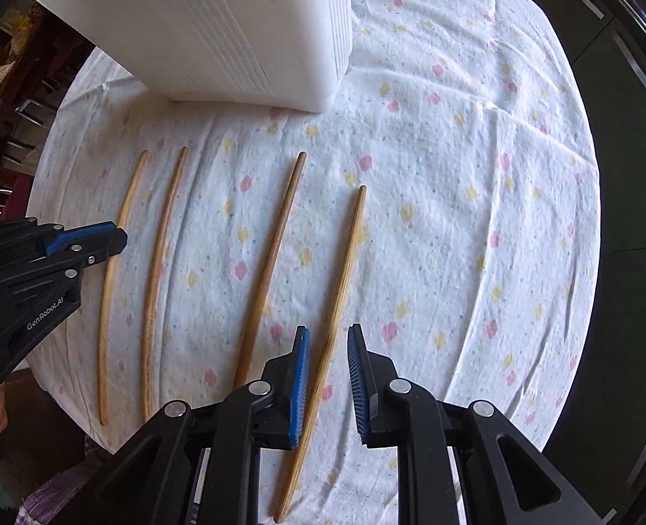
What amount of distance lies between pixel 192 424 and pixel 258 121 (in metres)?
0.16

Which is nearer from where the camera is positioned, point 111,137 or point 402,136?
point 402,136

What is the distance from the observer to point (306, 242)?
0.14 meters

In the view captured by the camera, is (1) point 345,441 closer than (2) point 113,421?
Yes

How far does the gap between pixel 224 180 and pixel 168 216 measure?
4.5 centimetres

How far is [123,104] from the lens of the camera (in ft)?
0.55

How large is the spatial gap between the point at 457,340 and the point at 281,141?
0.15m

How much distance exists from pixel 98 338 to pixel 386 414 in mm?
221

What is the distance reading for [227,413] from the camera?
0.06 m

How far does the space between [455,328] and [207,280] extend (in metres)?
0.14

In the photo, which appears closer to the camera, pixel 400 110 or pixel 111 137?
pixel 400 110

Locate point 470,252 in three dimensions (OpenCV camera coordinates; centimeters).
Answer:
(7.9, -0.6, 13.3)

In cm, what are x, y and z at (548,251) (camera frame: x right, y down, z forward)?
(13.8, -0.8, 12.6)

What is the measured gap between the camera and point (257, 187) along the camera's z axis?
14.8cm

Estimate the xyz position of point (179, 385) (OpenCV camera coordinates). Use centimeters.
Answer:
(-9.5, 8.1, 15.1)

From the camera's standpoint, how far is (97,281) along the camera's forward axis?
16.2 centimetres

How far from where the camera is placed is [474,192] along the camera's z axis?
0.439 feet

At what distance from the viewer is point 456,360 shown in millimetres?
132

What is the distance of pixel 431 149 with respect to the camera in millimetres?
138

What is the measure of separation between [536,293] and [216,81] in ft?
0.74

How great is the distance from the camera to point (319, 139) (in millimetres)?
145
